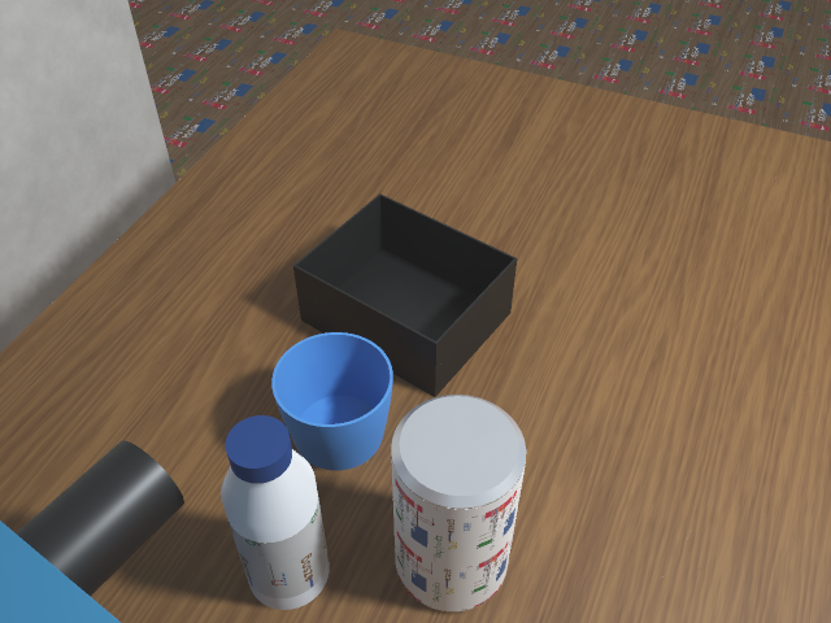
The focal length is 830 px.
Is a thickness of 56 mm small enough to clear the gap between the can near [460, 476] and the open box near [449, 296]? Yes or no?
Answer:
Yes.
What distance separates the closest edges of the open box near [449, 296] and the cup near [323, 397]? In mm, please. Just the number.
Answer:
25
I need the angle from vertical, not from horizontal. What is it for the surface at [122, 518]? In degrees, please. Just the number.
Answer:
40
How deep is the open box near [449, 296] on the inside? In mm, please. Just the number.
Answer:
55
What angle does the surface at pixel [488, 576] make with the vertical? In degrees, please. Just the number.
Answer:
0
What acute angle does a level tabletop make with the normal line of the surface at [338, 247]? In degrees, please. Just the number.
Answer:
0
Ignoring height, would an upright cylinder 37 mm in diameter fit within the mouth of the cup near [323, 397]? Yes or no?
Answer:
Yes.
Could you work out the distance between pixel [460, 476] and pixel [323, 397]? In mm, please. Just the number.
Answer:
198
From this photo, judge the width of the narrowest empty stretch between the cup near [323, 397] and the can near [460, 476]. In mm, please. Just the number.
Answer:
46
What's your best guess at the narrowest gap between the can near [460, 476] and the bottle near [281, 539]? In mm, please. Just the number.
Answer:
39
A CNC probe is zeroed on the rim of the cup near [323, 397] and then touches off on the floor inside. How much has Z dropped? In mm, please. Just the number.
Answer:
55
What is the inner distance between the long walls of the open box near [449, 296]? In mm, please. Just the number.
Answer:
96
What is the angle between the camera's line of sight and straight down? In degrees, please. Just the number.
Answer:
43
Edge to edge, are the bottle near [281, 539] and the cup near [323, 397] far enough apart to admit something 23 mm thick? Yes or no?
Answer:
Yes.
